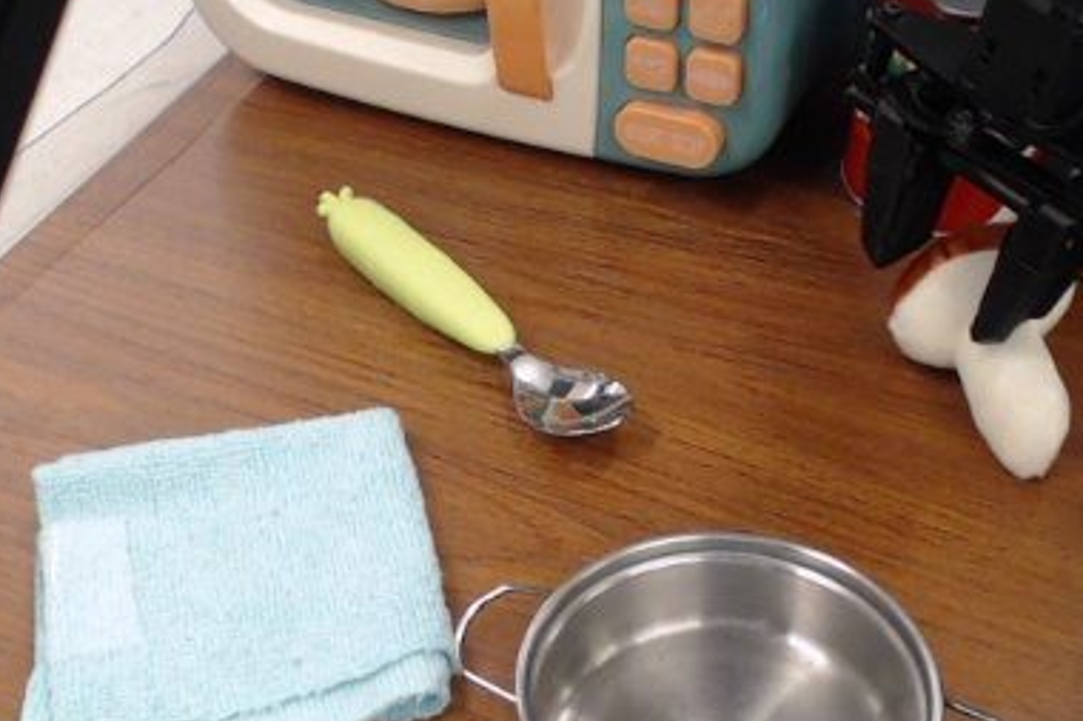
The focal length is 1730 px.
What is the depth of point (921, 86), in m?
0.48
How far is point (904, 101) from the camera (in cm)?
47.7
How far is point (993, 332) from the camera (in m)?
0.49
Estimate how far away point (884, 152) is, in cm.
48.4
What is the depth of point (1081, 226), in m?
0.45
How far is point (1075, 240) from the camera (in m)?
0.45
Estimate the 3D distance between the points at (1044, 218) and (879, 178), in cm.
5.5
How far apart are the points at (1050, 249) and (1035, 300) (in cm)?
1.8
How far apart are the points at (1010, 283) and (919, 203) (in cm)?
4.4
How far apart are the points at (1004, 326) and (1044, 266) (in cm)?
2.6
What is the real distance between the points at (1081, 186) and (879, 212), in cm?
6.3
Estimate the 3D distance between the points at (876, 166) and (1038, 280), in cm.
5.8
